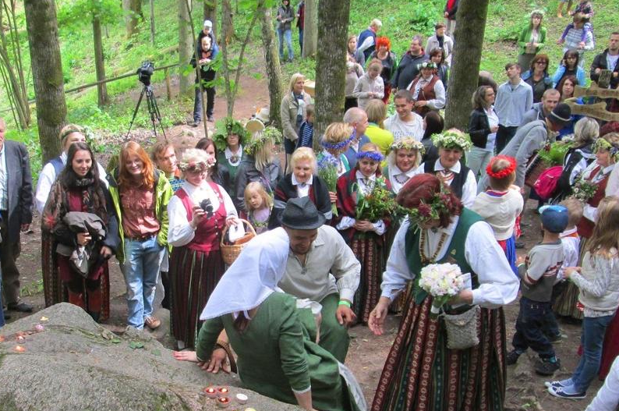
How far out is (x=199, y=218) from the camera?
17.8 feet

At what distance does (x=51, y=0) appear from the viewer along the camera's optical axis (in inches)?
266

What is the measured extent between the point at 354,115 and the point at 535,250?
303 centimetres

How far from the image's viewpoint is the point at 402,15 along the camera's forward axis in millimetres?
21958

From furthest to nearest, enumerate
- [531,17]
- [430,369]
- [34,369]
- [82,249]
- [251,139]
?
1. [531,17]
2. [251,139]
3. [82,249]
4. [430,369]
5. [34,369]

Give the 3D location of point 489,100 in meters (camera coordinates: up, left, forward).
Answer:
(1.40, -2.41, 8.22)

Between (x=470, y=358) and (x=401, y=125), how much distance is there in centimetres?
458

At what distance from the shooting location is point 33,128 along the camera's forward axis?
14589 millimetres

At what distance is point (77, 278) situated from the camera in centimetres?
592

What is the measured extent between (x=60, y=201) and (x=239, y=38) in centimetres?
1803

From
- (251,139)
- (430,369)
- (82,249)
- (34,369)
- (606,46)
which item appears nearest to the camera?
(34,369)

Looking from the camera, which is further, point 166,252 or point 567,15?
point 567,15

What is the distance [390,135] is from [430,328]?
4.12 m

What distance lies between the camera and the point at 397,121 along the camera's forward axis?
8334 mm

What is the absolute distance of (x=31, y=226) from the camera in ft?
31.8

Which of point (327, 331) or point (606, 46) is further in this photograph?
point (606, 46)

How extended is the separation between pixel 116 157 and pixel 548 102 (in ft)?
20.5

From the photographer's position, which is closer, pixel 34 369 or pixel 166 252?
pixel 34 369

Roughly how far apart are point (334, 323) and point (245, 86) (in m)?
15.3

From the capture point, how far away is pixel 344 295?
4.31 meters

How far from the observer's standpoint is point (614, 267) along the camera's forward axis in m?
4.76

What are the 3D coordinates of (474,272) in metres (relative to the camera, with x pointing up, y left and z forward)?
(-0.44, -1.09, 4.06)

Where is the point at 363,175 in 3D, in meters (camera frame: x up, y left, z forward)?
(0.32, -0.58, 6.58)
